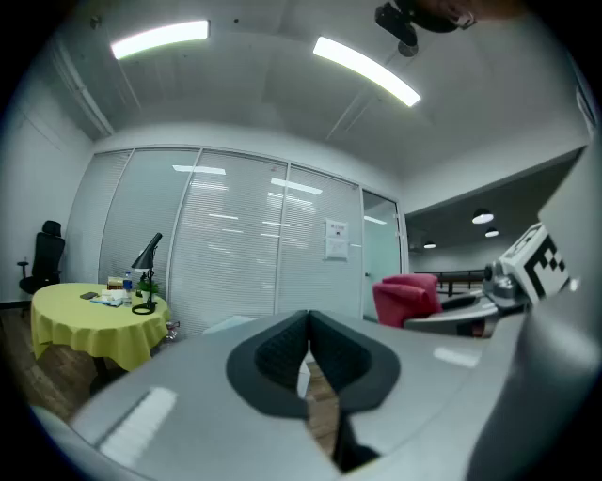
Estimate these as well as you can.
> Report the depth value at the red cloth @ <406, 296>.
0.13m
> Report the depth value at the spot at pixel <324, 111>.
2.14m
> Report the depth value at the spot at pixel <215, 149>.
1.52m
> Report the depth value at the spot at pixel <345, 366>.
0.06m
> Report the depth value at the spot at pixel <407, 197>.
2.57m
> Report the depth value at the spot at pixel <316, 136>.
2.12m
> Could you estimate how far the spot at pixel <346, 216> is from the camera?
2.04m
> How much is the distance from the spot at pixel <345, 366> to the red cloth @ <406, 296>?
0.11m
